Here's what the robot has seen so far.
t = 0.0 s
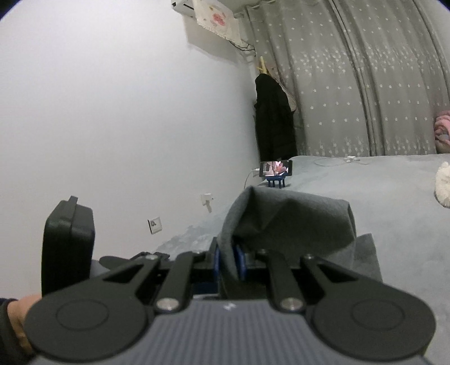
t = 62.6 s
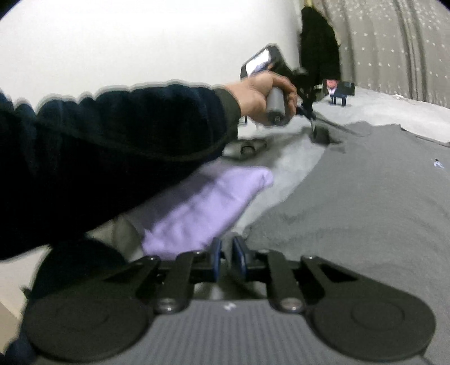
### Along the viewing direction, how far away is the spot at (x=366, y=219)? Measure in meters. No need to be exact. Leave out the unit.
0.2

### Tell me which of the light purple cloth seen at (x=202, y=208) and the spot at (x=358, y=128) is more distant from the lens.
spot at (x=358, y=128)

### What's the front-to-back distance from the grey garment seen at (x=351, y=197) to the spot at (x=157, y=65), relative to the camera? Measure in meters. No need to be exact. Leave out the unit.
0.7

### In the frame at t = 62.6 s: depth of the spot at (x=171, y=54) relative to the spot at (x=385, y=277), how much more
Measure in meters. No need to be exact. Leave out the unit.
0.8

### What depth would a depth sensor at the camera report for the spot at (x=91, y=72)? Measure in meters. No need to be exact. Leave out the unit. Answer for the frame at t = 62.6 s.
0.7

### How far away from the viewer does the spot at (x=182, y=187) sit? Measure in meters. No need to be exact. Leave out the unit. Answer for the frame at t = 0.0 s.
1.5

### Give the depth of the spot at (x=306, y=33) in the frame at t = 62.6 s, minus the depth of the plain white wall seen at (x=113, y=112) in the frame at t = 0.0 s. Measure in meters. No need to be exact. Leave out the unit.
0.7

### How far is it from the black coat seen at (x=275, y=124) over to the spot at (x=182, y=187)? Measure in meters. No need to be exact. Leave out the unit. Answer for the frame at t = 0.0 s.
1.3

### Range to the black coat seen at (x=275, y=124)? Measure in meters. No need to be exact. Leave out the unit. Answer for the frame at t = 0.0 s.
2.2

